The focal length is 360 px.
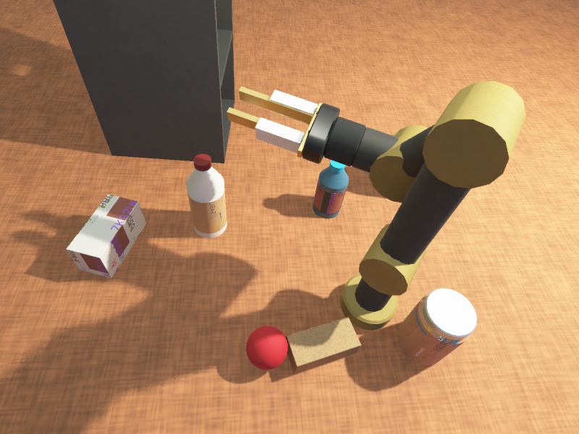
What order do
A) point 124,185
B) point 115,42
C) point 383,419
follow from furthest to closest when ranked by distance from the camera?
1. point 124,185
2. point 115,42
3. point 383,419

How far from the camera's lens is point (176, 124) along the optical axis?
792 mm

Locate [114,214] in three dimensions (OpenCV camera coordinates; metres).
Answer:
(-0.323, -0.005, 0.671)

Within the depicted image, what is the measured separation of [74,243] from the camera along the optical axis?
2.050 feet

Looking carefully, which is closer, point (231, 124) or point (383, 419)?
point (383, 419)

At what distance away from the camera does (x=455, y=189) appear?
0.388m

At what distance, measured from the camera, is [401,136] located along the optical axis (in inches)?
19.43

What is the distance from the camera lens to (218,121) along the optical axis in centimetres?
78.7

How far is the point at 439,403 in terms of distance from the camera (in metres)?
0.584

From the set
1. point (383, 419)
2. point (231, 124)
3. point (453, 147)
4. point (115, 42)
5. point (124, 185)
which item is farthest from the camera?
point (231, 124)

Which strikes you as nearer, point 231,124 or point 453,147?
point 453,147

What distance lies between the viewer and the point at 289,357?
60.3 centimetres

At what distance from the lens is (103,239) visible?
634 mm

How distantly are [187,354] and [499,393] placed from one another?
52.0cm

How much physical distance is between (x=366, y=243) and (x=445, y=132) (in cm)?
45.5

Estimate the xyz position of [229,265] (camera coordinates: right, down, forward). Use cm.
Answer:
(-11.6, 9.4, 70.7)

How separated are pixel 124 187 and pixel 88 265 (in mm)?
219

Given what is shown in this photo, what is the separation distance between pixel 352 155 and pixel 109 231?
44.7cm

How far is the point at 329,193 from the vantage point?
0.741m

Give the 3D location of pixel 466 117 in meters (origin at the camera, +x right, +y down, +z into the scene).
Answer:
(0.157, -0.088, 0.322)

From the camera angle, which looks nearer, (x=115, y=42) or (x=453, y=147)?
(x=453, y=147)

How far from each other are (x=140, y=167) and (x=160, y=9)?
0.359 m

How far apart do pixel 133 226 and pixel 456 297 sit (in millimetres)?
585
